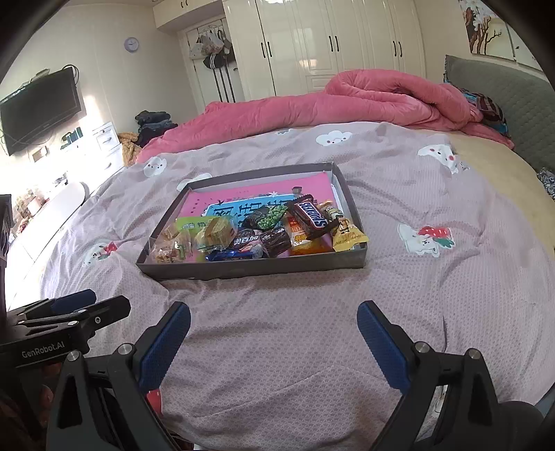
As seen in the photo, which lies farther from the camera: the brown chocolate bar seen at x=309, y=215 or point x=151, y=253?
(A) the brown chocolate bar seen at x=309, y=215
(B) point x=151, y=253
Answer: (B) point x=151, y=253
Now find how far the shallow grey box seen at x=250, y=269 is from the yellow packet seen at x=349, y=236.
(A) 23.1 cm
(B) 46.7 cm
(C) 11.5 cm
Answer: (C) 11.5 cm
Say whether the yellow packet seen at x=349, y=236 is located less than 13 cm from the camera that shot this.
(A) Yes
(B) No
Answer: (B) No
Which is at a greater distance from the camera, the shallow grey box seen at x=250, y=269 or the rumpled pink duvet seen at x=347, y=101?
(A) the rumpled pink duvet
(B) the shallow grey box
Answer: (A) the rumpled pink duvet
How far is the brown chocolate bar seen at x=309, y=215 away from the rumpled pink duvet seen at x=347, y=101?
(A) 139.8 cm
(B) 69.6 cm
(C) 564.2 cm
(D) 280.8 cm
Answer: (B) 69.6 cm
